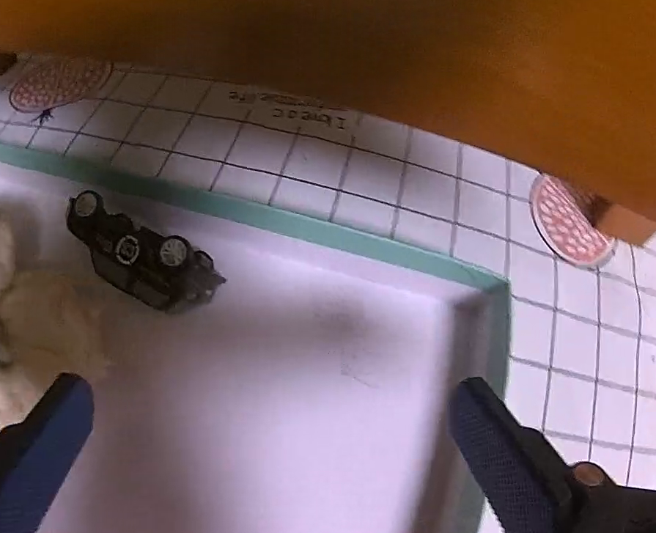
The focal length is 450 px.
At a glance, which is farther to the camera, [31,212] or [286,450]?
[31,212]

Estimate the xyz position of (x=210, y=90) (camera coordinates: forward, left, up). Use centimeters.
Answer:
(23.6, 6.5, 10.1)

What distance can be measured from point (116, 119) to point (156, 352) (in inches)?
5.39

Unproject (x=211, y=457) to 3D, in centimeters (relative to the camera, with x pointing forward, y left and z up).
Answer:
(15.4, 4.2, -7.2)

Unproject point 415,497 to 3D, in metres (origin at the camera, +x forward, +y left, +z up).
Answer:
(0.156, -0.036, -0.089)

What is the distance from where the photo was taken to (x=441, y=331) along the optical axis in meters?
0.18

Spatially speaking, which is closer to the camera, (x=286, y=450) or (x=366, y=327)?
(x=286, y=450)

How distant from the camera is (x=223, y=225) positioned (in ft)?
0.60

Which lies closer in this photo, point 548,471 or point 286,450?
point 548,471

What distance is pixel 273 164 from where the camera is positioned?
0.22 meters

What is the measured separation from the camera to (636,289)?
208 mm

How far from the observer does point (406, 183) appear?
0.22m

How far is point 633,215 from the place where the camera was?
0.663 feet

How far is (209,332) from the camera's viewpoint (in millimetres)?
174

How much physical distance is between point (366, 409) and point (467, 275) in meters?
0.07

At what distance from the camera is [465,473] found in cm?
15.1

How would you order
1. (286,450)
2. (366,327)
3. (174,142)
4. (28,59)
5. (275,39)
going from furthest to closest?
(28,59)
(174,142)
(366,327)
(286,450)
(275,39)

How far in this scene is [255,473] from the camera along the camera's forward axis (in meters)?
0.15

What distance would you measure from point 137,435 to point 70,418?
7.7 cm

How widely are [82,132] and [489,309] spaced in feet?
0.74

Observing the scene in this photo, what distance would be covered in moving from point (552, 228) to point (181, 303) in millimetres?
188

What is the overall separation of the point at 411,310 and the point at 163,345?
0.340ft

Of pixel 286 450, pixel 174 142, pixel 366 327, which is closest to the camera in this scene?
pixel 286 450
